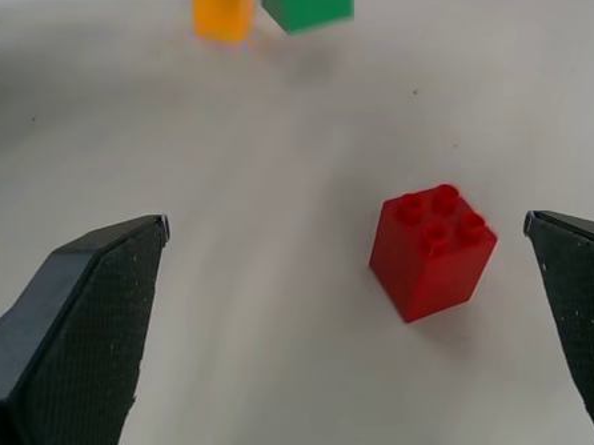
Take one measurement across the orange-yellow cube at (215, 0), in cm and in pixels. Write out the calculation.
Real size ≈ 3.8 cm
Opposite edges: (192, 0), (252, 0)
Apparent size = 252 − 192 = 60 px
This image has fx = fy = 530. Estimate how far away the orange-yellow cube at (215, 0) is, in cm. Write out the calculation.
Depth = focal length × real size ÷ apparent size = 530 × 3.8 ÷ 60 = 33.6 cm
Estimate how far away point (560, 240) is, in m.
0.092
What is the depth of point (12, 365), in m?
0.057
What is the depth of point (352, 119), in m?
0.299
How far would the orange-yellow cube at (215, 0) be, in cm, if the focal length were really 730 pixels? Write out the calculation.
Depth = focal length × real size ÷ apparent size = 730 × 3.8 ÷ 60 = 46.2 cm
